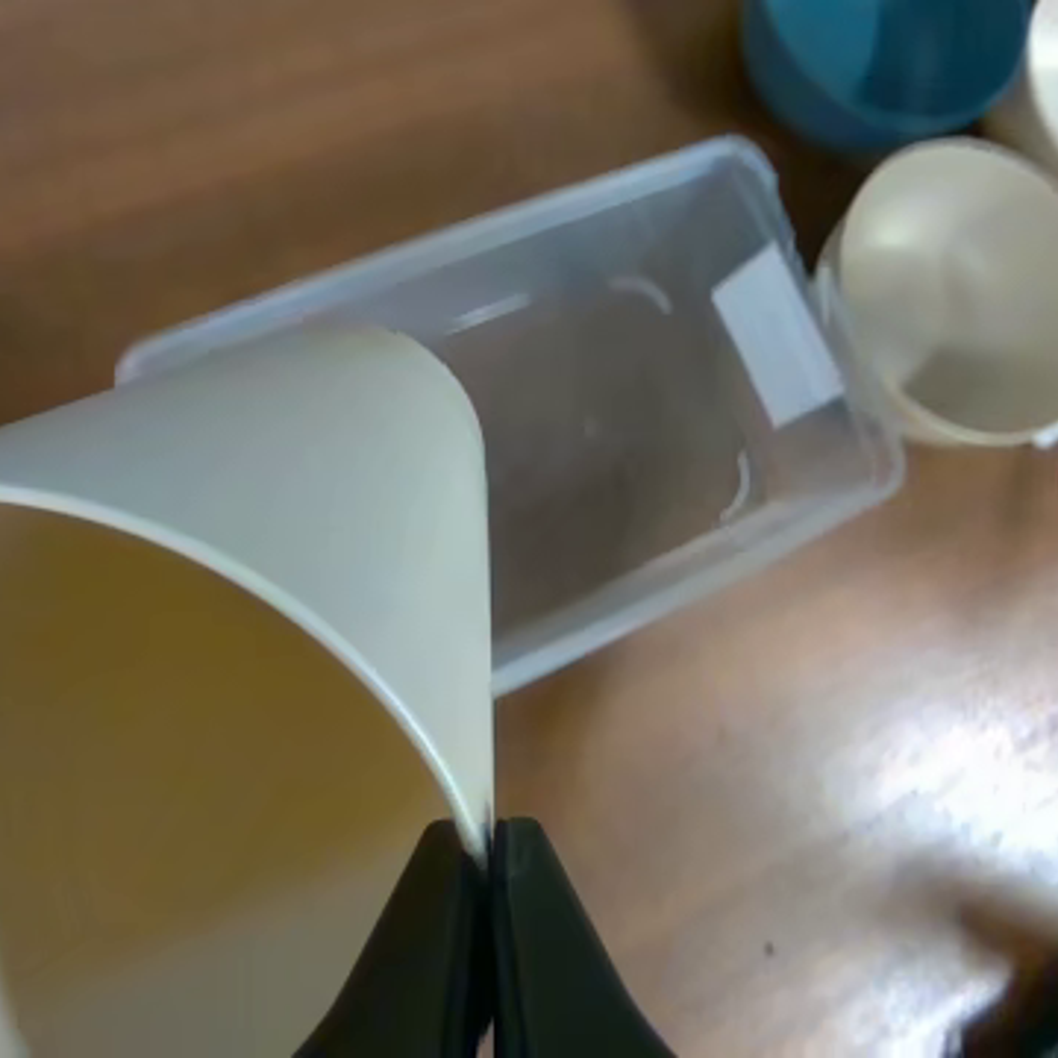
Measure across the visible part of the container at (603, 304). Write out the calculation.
Real size ≈ 18.6 cm
Edges: (428, 236), (613, 636)
Size in pixels = √((613 − 428)² + (636 − 236)²) = 441 px
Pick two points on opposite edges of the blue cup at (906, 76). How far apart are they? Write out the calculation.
Real size ≈ 15.1 cm
Edges: (750, 76), (1012, 76)
Size in pixels = 1012 − 750 = 262 px
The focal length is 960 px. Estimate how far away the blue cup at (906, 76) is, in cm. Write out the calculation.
Depth = focal length × real size / size in pixels = 960 × 15.1 / 262 = 55.3 cm
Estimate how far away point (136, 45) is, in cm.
49.2
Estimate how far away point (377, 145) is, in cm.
51.3
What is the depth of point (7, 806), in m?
0.134
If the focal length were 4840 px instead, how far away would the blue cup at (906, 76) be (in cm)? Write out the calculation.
Depth = focal length × real size / size in pixels = 4840 × 15.1 / 262 = 278.9 cm
